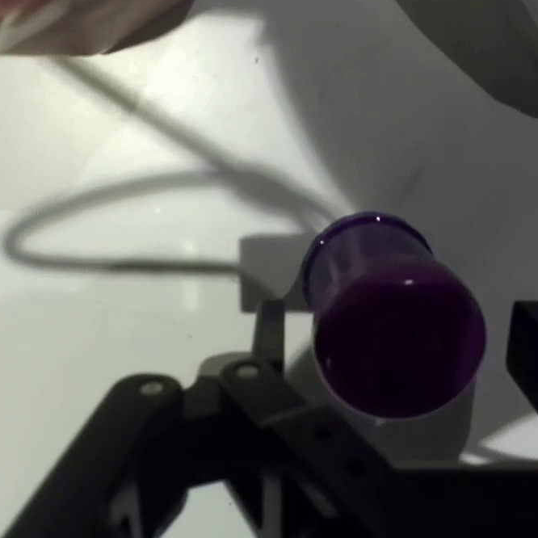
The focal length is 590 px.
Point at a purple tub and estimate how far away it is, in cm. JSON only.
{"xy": [395, 324], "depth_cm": 14.7}
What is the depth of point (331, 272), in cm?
17.2
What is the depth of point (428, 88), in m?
0.184
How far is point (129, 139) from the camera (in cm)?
18.6
